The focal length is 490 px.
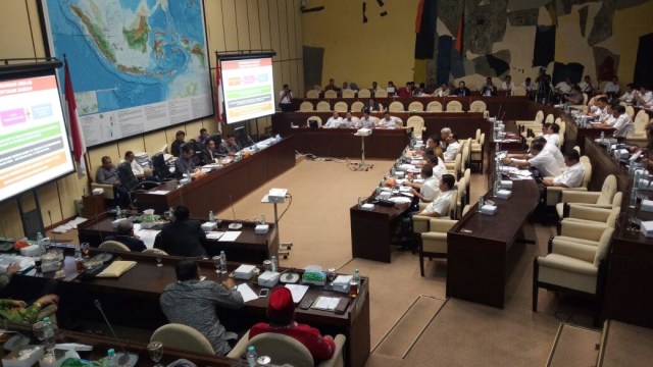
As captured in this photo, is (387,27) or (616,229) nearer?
(616,229)

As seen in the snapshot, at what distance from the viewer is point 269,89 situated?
12.7m

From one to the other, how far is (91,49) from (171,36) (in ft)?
7.79

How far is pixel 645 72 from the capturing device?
47.6 ft

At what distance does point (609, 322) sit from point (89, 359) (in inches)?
161

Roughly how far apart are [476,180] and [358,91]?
7.98 meters

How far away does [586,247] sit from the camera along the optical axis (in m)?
4.65

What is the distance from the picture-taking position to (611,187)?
19.8 feet

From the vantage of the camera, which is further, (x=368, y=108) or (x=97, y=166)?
(x=368, y=108)

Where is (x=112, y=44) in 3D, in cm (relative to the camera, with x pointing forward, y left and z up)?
(883, 388, 253)

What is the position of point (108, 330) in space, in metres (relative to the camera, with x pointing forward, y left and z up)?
(4.51, 2.02, -1.37)

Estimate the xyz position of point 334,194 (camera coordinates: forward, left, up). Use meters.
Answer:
(9.31, -0.15, -0.21)

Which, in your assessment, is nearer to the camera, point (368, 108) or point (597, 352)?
point (597, 352)

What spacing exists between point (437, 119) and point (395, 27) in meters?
5.78

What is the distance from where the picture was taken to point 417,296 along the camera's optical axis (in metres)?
5.29

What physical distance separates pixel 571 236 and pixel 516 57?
40.3ft

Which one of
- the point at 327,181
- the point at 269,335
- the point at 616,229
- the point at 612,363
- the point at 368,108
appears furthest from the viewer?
the point at 368,108

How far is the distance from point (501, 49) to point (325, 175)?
8964mm

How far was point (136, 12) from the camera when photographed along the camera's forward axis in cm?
941

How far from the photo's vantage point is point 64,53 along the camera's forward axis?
777cm

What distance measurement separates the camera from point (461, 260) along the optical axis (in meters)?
4.94

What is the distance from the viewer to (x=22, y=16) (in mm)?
7102

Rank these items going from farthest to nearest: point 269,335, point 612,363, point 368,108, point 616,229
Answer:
point 368,108 > point 616,229 > point 612,363 > point 269,335
